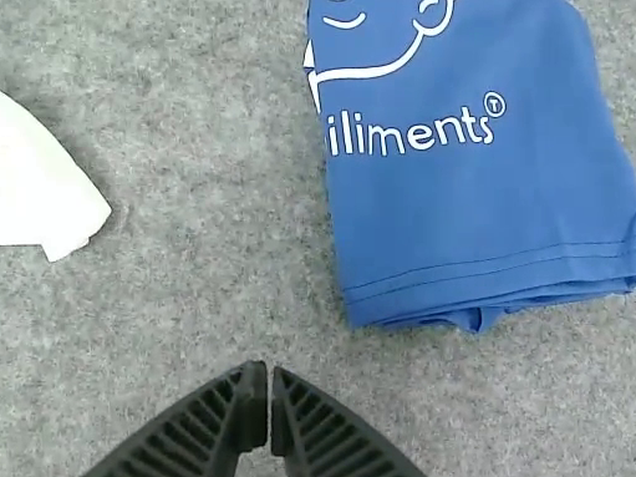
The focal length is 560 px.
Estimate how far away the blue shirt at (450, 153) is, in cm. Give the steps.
Physical span ≈ 14.2 cm
Endpoints: (327, 174), (613, 127)
Span in the image = √((613 − 327)² + (174 − 127)²) = 290 px
Depth = focal length × physical span ÷ span in the image = 560 × 14.2 ÷ 290 = 27.4 cm
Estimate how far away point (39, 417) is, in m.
0.225
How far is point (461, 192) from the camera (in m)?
0.253
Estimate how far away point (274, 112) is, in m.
0.276
